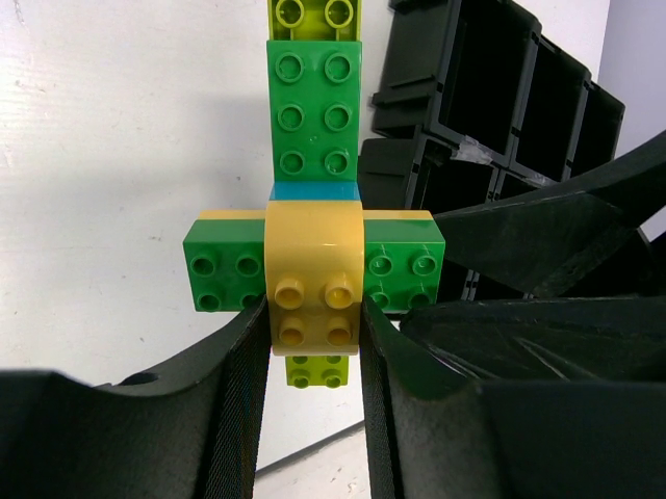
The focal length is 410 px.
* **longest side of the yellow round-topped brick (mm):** 56
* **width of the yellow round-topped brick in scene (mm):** 31
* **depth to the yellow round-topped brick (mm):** 130
